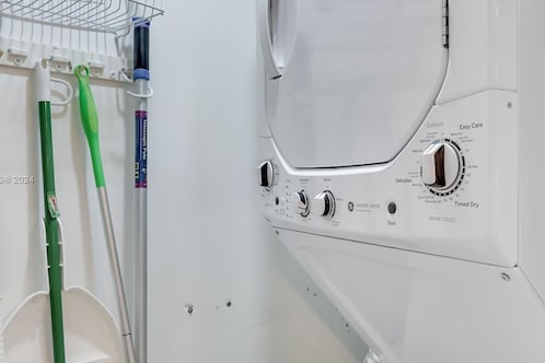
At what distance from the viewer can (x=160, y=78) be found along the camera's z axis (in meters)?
1.53

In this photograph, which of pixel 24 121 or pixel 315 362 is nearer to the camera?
pixel 24 121

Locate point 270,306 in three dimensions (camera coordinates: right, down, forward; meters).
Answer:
(-0.01, 0.42, 1.72)

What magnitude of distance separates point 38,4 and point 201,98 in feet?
1.76

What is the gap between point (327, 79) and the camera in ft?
3.50

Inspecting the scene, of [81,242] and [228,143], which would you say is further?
[228,143]

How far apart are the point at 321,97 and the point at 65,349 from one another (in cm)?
91

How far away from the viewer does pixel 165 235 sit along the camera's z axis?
1.53 meters

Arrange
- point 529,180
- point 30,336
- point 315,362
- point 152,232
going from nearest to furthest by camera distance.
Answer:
point 529,180
point 30,336
point 152,232
point 315,362

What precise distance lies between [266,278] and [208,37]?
0.81 meters

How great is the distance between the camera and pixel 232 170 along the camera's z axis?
65.5 inches

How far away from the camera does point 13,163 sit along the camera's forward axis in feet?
4.20

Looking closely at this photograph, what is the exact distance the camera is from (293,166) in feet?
3.94

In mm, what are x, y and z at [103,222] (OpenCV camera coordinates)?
(-454, 110, 1350)

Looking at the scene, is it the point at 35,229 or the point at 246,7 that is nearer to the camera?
the point at 35,229

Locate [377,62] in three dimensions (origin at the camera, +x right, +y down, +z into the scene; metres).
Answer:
(0.19, -0.21, 0.93)

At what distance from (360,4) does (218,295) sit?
1013 millimetres

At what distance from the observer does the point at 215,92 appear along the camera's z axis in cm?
163

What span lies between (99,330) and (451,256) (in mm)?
971

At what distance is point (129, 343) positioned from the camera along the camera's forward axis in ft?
4.46

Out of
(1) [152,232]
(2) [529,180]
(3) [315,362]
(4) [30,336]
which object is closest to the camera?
(2) [529,180]

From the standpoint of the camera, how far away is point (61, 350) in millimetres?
1245

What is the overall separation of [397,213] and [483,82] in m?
0.25
